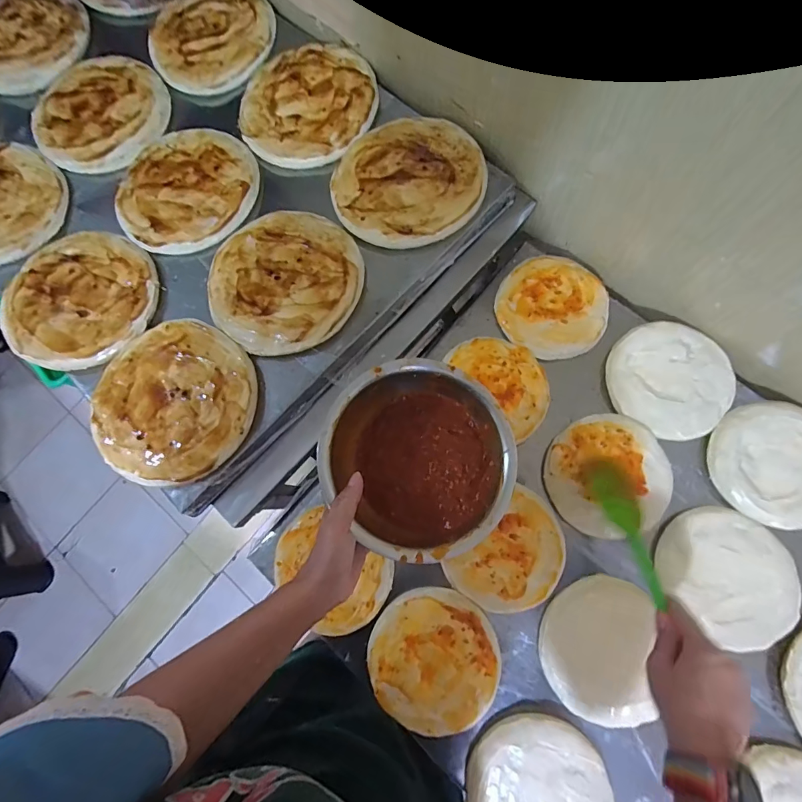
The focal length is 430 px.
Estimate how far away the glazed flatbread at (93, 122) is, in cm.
64.5
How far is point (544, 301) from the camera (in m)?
0.58
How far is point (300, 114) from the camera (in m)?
0.61
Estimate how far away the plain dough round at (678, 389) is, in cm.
55.5
